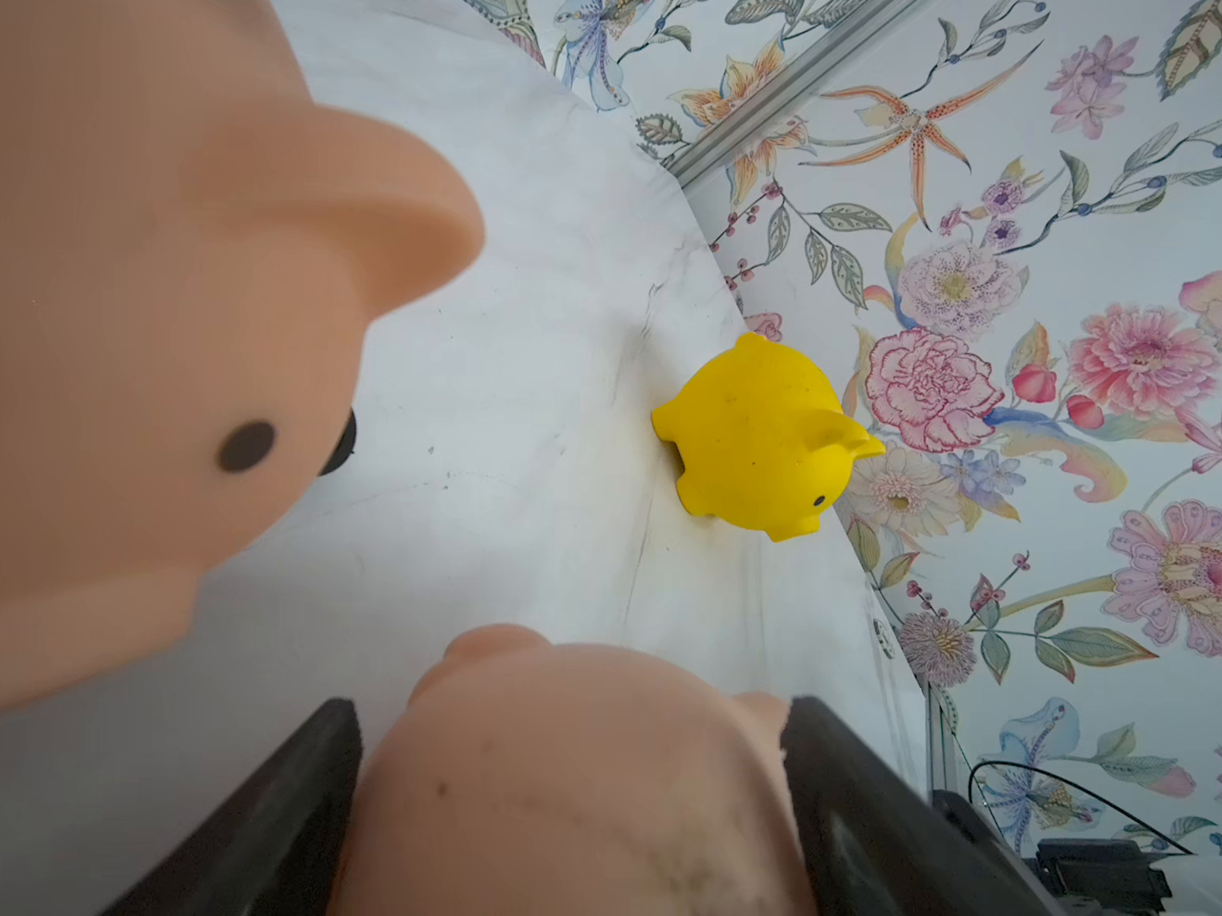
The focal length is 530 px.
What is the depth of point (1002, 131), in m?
0.610
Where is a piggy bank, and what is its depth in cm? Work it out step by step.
Location: (766, 439)
Edges: (689, 512), (831, 384)
Size in the image = √((831 − 689)² + (512 − 384)²) = 191 px
Actual size ≈ 11.0 cm
Depth = focal length × actual size ÷ size in the image = 530 × 11.0 ÷ 191 = 30.5 cm
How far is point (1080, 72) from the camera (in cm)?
57.2
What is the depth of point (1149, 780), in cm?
58.7
